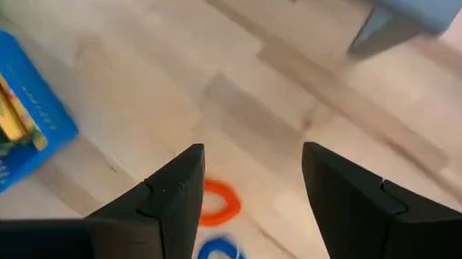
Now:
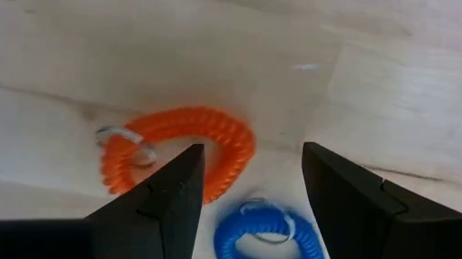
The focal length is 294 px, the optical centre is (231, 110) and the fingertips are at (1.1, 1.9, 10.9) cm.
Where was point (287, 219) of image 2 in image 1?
[238, 250]
